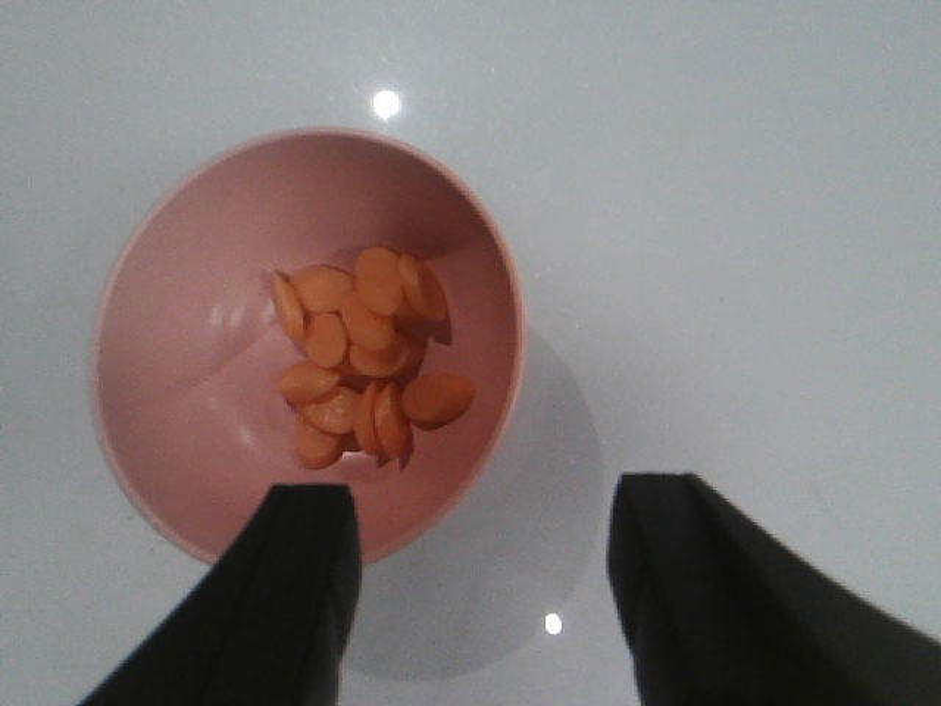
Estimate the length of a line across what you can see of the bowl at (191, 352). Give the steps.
Real span ≈ 13.6 cm
Opposite edges: (95, 343), (524, 347)
Apparent span = √((524 − 95)² + (347 − 343)²) = 429 px
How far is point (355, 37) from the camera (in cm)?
30.8
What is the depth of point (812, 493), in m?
0.244
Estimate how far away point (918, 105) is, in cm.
26.5
